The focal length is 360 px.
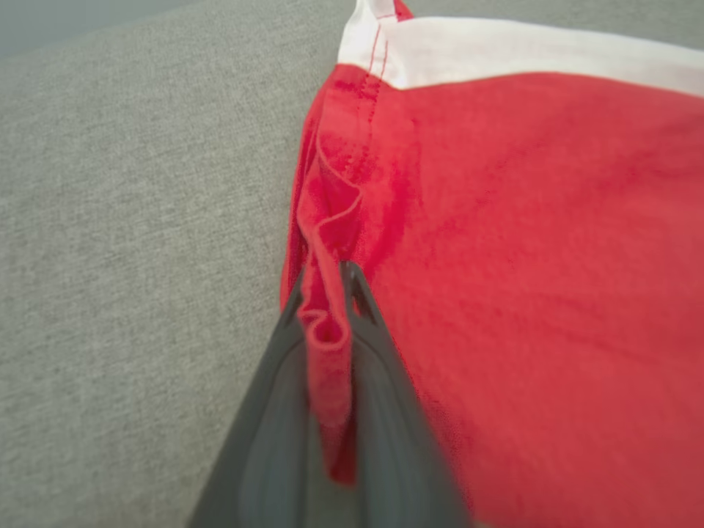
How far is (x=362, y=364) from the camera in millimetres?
73

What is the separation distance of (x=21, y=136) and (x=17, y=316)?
87mm

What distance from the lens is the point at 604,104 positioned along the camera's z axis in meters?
0.147

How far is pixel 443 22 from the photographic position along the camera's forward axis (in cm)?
15.9

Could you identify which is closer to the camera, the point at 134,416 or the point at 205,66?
the point at 134,416

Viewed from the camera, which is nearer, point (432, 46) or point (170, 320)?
point (170, 320)

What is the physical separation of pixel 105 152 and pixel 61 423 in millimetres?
98

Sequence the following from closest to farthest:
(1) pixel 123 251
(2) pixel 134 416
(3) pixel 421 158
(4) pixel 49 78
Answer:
(2) pixel 134 416 → (1) pixel 123 251 → (3) pixel 421 158 → (4) pixel 49 78

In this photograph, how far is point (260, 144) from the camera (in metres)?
0.133

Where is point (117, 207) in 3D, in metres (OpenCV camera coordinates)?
(-0.082, -0.020, 0.118)

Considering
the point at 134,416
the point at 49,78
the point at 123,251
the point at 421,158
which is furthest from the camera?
the point at 49,78

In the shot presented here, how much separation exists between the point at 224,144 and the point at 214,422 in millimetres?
98

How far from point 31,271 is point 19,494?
6.5cm

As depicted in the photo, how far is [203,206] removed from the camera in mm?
119

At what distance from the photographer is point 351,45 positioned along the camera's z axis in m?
0.148

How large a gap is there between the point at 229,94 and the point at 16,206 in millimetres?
93

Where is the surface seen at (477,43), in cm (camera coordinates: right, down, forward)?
(5.6, -9.8, 16.0)

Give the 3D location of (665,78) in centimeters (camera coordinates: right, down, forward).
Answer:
(13.5, -8.0, 15.7)

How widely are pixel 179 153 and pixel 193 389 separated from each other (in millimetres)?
88

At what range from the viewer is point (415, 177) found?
4.97 inches

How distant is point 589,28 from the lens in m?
0.178

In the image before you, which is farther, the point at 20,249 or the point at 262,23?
the point at 262,23

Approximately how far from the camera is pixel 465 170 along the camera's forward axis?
5.13 inches
